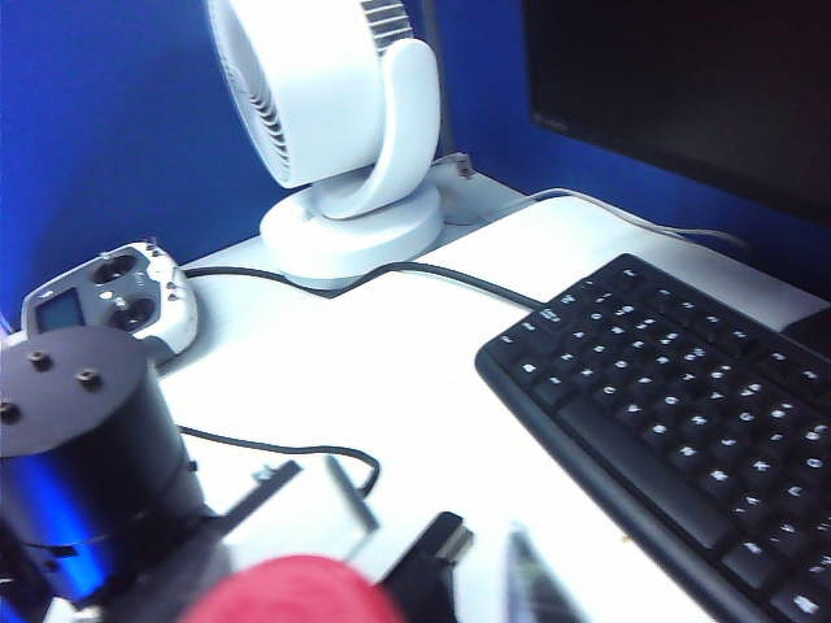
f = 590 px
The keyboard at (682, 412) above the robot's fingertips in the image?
yes
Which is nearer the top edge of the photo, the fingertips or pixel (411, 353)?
pixel (411, 353)
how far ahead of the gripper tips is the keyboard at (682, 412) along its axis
about 196mm
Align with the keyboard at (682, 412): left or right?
right
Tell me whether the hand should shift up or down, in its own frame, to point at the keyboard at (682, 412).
down
